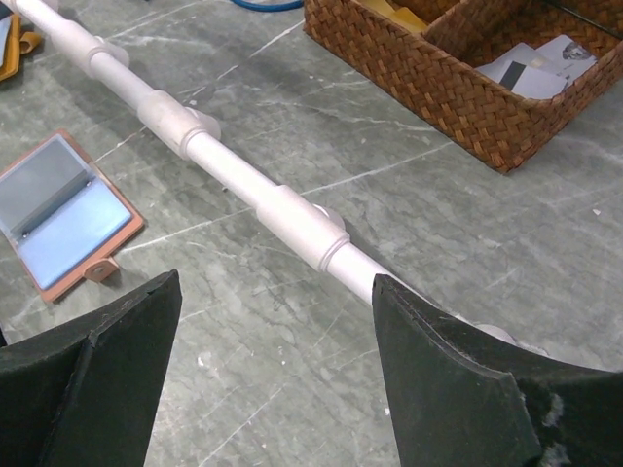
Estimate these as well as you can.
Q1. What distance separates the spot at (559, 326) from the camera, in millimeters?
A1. Around 302 mm.

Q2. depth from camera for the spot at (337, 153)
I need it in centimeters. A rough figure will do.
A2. It's about 38 cm away.

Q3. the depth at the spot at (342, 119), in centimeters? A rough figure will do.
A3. Looks like 39 cm.

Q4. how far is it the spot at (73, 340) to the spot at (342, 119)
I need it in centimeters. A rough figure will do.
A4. Just about 35 cm.

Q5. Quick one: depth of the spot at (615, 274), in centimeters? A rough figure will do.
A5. Estimated at 31 cm.

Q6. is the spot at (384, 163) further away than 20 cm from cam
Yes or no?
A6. Yes.

